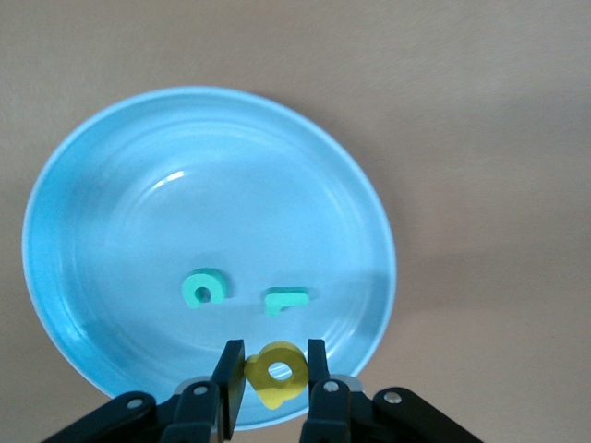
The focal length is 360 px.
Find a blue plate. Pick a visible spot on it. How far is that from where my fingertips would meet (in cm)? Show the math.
Where the fingertips would meet: pixel (275, 360), depth ≈ 16.4 cm
Blue plate: pixel (204, 176), depth ≈ 19.5 cm
Forward = object depth - fingertip depth = 19.5 - 16.4 = 3.1 cm
Right of the fingertips ≈ -4.1 cm
Down from the fingertips ≈ -8.9 cm
Distance = √(forward² + right² + down²) = √(3.1² + (-4.1)² + (-8.9)²) = 10.3 cm
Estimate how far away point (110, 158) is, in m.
0.19
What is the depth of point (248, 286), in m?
0.21
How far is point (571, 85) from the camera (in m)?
0.18
